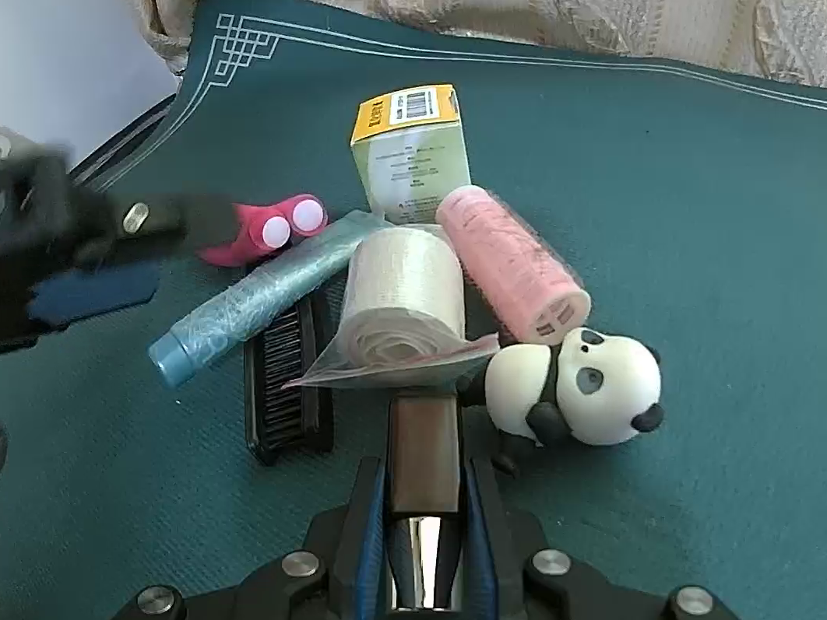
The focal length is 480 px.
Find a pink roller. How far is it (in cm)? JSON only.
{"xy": [537, 299], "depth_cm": 14.0}
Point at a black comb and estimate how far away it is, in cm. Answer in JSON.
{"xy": [282, 418], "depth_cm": 14.3}
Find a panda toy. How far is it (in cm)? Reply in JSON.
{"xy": [593, 390], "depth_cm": 11.3}
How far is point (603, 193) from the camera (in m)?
0.207
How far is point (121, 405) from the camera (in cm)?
17.9
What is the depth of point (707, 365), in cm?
14.0
